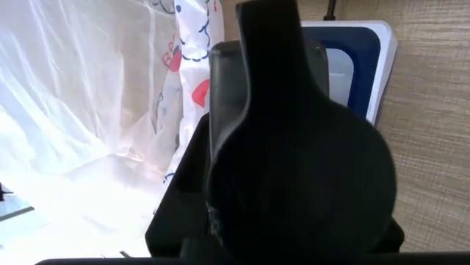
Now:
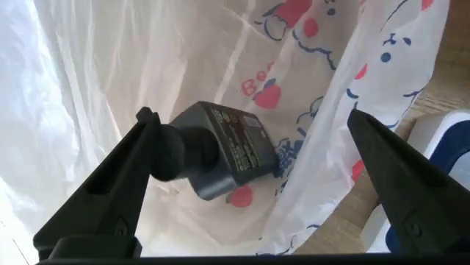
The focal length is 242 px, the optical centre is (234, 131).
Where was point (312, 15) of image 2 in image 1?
out of view
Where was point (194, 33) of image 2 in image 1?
[114, 30]
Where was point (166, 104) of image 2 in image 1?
[115, 92]
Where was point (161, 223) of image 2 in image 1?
[131, 180]
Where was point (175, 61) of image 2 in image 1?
[109, 57]
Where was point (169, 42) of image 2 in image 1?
[96, 44]
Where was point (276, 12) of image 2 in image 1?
out of view
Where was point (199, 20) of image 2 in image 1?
[112, 19]
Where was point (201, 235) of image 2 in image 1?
[159, 180]
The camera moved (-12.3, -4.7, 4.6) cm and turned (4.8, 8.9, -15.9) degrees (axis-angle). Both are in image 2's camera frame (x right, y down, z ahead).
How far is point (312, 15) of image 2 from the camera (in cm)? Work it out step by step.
Match in image 1: out of view, so can't triangulate
Estimated depth ≈ 21.4 cm
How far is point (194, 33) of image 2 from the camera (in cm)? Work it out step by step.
Match in image 1: (114, 30)
Lens distortion: small
With the camera's turn undone = (114, 30) rotated by (-4.8, -8.9, 15.9) degrees = (102, 10)
Shift in x = 102 - 194 = -92 px
Pixels from centre = 102 - 234 = -132 px
Depth = (focal length · move right - pixels from centre · move ahead) / shift = (242 · (-12.3) - (-132) · 4.6) / (-92) = (-2976.6 - (-607.2)) / (-92) = -2369.4 / (-92) = 25.8 cm
